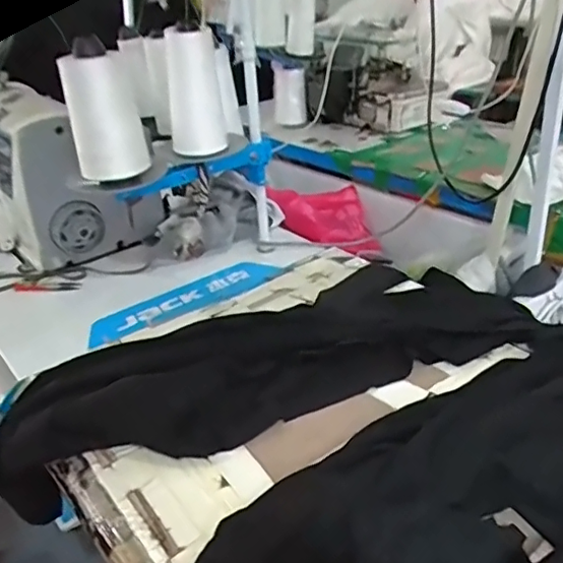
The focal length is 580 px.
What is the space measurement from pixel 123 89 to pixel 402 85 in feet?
3.207

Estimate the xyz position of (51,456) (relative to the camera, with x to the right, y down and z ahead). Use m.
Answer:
(-0.232, 0.176, 0.590)

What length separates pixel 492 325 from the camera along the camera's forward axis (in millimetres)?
716

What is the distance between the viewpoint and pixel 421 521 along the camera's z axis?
43.4 centimetres

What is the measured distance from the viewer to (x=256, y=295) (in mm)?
839

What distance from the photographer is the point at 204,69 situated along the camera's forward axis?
746mm

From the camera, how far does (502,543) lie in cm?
44.5

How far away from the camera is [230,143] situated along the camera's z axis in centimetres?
81.1

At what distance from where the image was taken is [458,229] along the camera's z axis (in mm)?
1115

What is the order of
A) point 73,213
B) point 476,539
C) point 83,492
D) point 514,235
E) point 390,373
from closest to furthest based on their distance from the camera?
point 476,539 < point 83,492 < point 390,373 < point 73,213 < point 514,235

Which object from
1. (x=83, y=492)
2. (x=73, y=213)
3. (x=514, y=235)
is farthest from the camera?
(x=514, y=235)

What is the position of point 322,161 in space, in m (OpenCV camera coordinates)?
(0.103, -0.300, 1.461)

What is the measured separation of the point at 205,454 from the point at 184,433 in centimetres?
2.9

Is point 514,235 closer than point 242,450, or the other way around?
point 242,450

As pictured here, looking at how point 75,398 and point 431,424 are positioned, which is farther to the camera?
point 75,398

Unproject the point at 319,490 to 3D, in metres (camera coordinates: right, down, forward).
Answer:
(0.032, 0.177, 0.494)

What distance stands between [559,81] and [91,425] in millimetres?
715

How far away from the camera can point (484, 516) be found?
0.462m

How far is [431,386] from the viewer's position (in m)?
0.641

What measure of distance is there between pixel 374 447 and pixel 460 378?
6.47 inches

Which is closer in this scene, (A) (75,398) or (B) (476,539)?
(B) (476,539)

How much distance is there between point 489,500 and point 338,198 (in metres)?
0.915

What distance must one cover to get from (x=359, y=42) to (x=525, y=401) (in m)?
1.126
